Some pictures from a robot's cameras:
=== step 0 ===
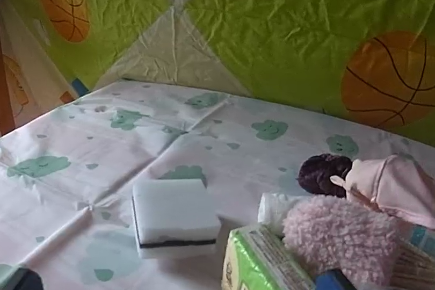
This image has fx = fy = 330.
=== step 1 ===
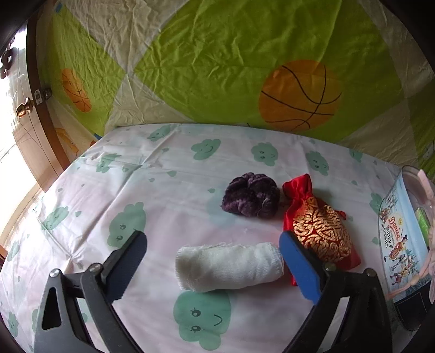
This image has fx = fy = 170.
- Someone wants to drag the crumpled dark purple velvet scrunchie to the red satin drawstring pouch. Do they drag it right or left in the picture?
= right
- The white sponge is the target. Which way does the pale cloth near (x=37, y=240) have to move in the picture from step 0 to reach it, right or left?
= right
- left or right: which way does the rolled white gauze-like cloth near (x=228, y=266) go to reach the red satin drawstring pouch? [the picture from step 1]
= right
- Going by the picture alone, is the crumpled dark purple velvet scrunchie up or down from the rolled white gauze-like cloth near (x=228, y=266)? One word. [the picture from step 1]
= up
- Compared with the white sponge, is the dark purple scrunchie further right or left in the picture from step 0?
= right
